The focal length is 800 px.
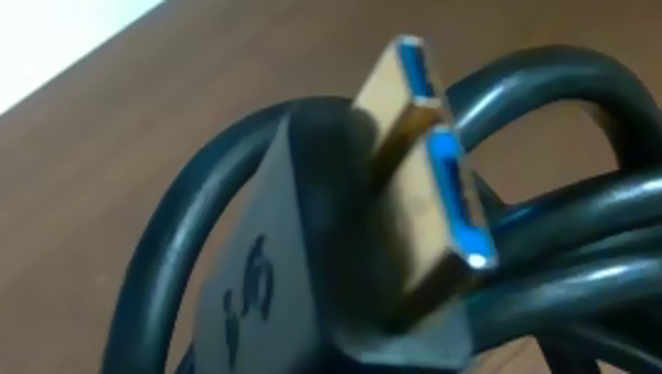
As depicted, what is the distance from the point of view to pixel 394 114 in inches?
3.01

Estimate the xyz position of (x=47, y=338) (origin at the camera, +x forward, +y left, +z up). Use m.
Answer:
(0.469, 0.174, -0.093)

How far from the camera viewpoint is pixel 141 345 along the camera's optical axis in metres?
0.08

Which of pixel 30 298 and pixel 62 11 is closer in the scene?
pixel 30 298

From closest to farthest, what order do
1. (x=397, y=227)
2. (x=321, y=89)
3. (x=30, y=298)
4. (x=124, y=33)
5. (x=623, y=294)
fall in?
1. (x=397, y=227)
2. (x=623, y=294)
3. (x=30, y=298)
4. (x=321, y=89)
5. (x=124, y=33)

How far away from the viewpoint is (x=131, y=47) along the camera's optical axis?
660mm

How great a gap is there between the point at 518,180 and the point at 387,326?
0.48 meters

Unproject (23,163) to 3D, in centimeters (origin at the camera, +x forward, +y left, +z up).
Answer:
(57.3, 23.0, 1.8)

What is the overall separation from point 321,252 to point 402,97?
0.054 ft

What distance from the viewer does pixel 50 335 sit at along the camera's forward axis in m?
0.47

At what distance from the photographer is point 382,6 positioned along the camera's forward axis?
2.216 ft

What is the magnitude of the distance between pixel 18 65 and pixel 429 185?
1.972ft

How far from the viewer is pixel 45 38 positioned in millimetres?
616

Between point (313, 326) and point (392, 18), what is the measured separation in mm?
614

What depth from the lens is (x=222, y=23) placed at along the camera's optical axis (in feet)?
2.22

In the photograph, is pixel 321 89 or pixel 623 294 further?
pixel 321 89

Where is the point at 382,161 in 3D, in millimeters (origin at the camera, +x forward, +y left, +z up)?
(77, -5, 2)

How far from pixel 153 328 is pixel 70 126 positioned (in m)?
0.55

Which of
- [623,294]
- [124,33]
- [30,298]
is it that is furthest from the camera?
[124,33]

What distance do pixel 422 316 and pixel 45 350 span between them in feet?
1.45

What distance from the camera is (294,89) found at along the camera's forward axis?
0.61 meters

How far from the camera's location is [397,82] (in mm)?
78

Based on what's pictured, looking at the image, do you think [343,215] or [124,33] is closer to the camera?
[343,215]
